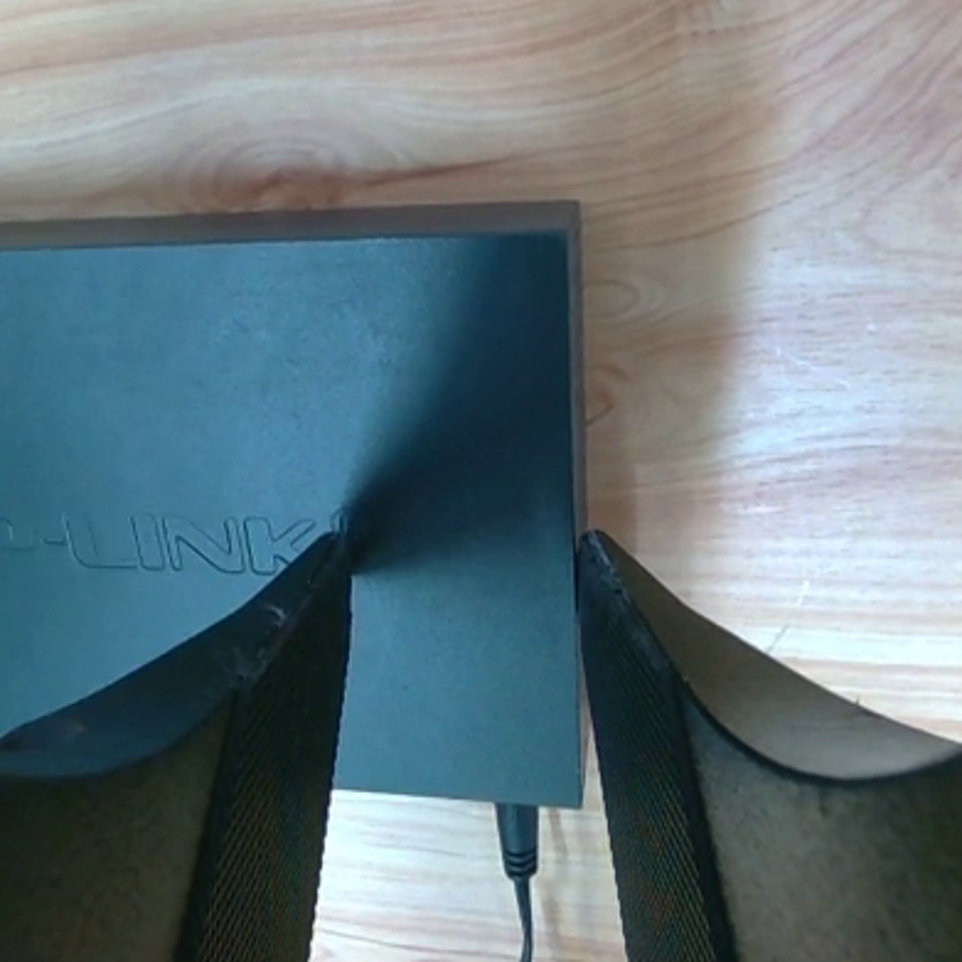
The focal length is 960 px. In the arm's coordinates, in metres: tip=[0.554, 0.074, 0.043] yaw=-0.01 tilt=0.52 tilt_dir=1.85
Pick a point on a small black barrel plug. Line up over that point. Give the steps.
Small black barrel plug: pixel (515, 842)
Going straight down, the gripper lands at: (464, 554)
Gap right in the image ≈ 0.008 m
Gap up in the image ≈ -0.066 m
Image right, in the arm's axes = (cos(yaw), sin(yaw)) = (cos(-0.01), sin(-0.01)) = (1.000, -0.010)
Image up, in the arm's axes = (-sin(yaw), cos(yaw)) = (0.010, 1.000)
Move = gap right × image right + gap up × image up = 0.008 × (1.000, -0.010) + (-0.066) × (0.010, 1.000) = (0.007, -0.066) m
Goal = tip + move = (0.554, 0.074) + (0.007, -0.066) = (0.561, 0.008) m
Distance to move = √(0.007² + (-0.066)²) = 0.066 m
Already lined up (within 0.02 m)? 0.066 ≥ 0.02, so no
